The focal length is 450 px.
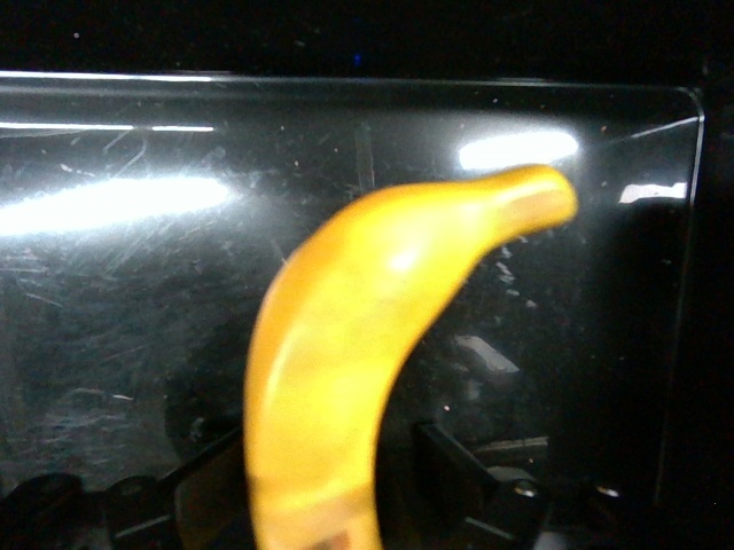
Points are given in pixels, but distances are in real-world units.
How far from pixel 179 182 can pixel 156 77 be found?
3.1 centimetres

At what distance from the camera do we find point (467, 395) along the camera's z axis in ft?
0.462

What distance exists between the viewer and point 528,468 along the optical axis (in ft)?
0.472

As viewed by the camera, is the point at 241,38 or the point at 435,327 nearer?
the point at 241,38

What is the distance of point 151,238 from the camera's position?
134 mm

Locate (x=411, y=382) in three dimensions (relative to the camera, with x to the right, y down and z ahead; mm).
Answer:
(13, 32, 140)

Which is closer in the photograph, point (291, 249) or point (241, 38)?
point (241, 38)

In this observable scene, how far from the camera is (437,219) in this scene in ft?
0.357

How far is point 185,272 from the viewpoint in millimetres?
136

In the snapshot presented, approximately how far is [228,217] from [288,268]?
3.0 centimetres

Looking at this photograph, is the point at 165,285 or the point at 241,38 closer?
the point at 241,38

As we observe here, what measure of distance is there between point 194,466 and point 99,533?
24mm

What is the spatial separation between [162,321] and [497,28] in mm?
123

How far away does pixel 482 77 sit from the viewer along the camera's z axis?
12.6 centimetres

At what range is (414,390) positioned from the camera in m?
0.141

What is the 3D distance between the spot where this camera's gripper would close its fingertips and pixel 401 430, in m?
0.033

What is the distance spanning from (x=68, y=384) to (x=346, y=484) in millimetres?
96

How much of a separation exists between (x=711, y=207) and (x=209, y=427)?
6.52 inches

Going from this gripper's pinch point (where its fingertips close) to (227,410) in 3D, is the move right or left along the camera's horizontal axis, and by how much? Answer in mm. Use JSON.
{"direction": "left", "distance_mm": 35}

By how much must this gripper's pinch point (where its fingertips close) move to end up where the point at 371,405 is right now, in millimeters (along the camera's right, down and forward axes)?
(10, -30, -49)

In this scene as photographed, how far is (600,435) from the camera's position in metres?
0.142

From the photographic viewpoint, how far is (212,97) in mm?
129

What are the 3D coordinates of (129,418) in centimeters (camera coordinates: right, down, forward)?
(-7.8, 4.5, 14.2)

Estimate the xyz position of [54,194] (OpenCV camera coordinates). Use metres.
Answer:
(-0.095, -0.026, 0.132)
